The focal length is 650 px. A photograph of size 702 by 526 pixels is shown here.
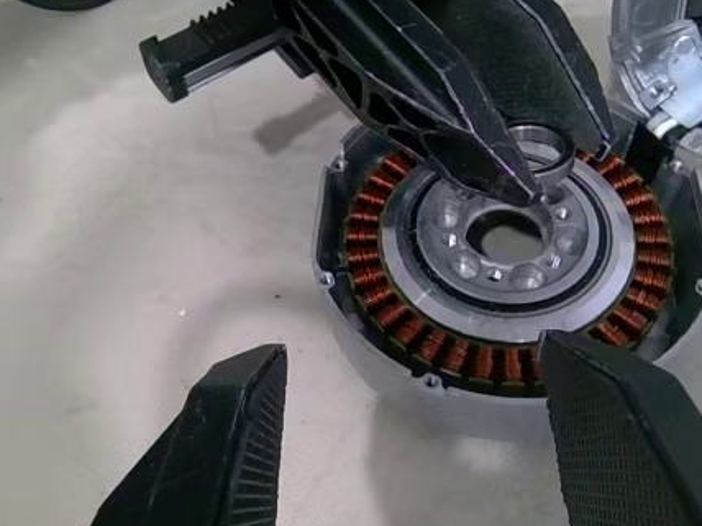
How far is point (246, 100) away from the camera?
0.227 m

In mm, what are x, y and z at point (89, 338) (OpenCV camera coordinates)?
(-74, 22, 185)

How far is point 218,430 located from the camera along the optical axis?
73 mm

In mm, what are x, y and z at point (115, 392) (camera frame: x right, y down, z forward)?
(-63, 35, 174)

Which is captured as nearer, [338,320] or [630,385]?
[630,385]

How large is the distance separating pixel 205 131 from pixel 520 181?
12.5 cm

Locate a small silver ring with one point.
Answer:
(550, 151)

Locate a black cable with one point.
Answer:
(79, 0)

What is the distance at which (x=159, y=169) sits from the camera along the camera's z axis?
0.216m

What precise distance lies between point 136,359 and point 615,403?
0.137m

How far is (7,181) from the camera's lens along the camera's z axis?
0.224 meters

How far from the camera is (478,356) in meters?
0.143

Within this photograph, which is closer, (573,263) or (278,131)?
(573,263)

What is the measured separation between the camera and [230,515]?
0.064 metres

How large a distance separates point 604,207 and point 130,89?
0.169m

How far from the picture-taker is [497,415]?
0.149m

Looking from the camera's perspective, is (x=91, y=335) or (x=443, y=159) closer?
(x=443, y=159)

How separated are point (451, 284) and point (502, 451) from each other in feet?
0.137

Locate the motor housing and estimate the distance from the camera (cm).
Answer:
[397, 226], 16.2 cm

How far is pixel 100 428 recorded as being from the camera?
0.555 feet
